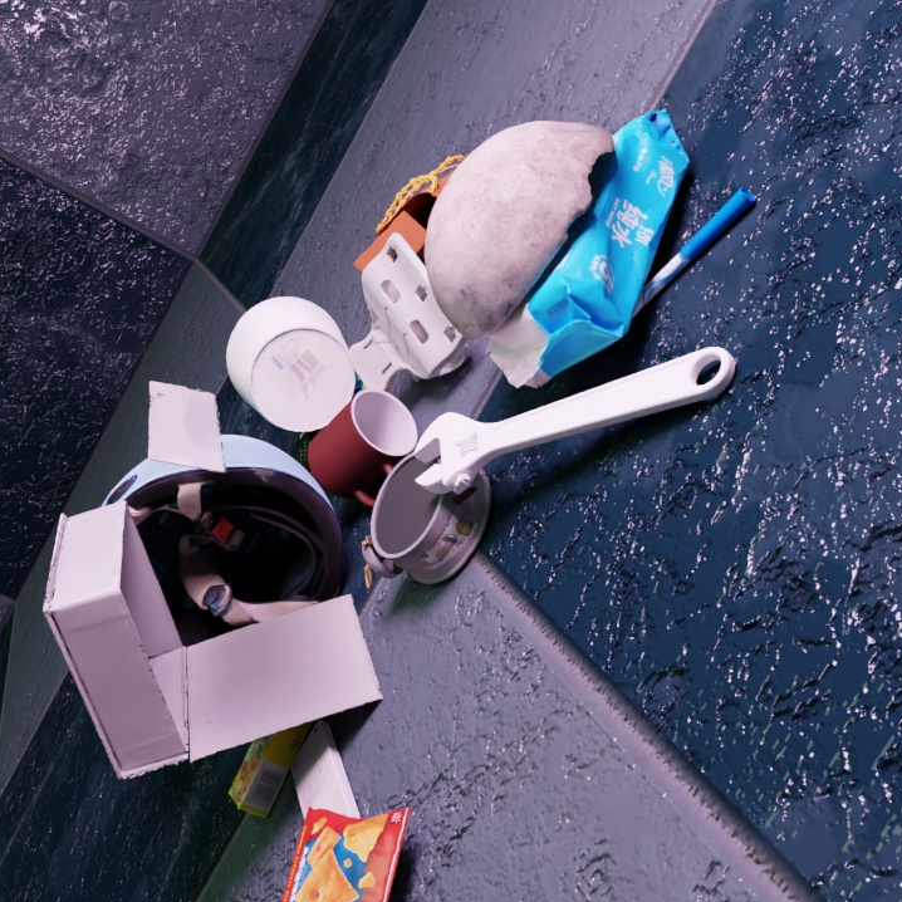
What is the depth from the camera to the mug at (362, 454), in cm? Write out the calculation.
Edge pixels: (397, 397), (325, 490)
Actual size parallel to the image plane ~ 11.0 cm
Size in the image = sqrt((397 - 325)**2 + (490 - 397)**2) = 118 px
Focal length ~ 1150 px
Distance = focal length * actual size / size in the image = 1150 * 11.0 / 118 = 107.2 cm
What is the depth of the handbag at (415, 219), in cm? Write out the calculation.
Edge pixels: (463, 155), (357, 270)
Actual size parallel to the image plane ~ 15.7 cm
Size in the image = sqrt((463 - 357)**2 + (270 - 155)**2) = 156 px
Distance = focal length * actual size / size in the image = 1150 * 15.7 / 156 = 115.7 cm
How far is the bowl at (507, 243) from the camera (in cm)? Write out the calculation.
Edge pixels: (598, 126), (457, 330)
Actual size parallel to the image plane ~ 18.1 cm
Size in the image = sqrt((598 - 457)**2 + (330 - 126)**2) = 248 px
Distance = focal length * actual size / size in the image = 1150 * 18.1 / 248 = 83.9 cm
